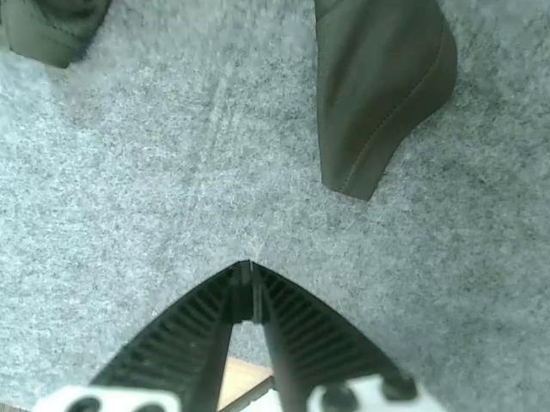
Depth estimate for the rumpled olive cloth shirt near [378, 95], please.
It's roughly 184 mm from the lens.
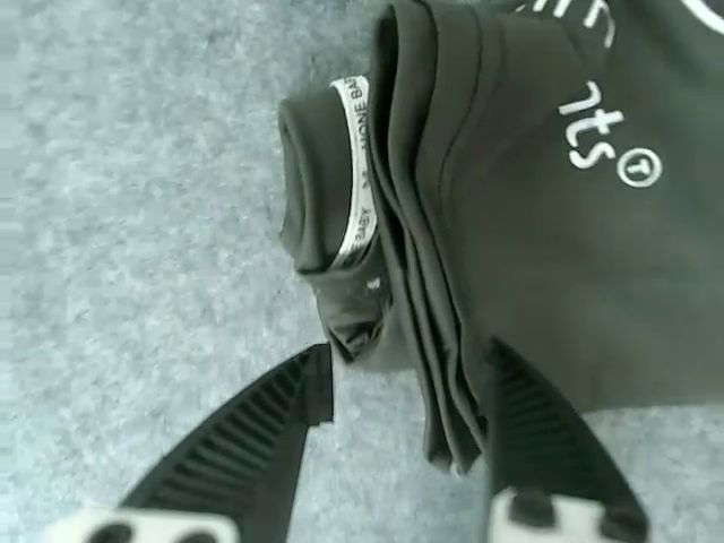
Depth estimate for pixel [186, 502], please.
It's roughly 81 mm from the lens.
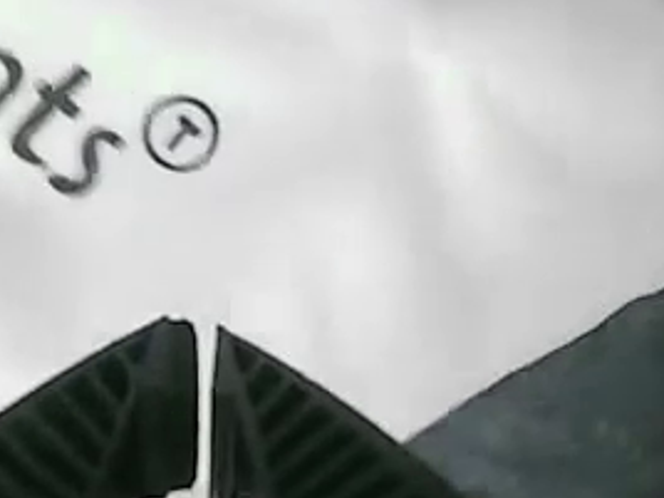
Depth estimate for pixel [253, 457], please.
It's roughly 110 mm from the lens.
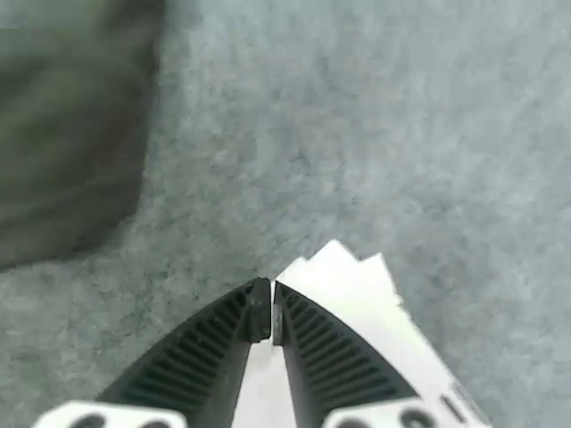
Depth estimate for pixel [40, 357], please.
It's roughly 141 mm from the lens.
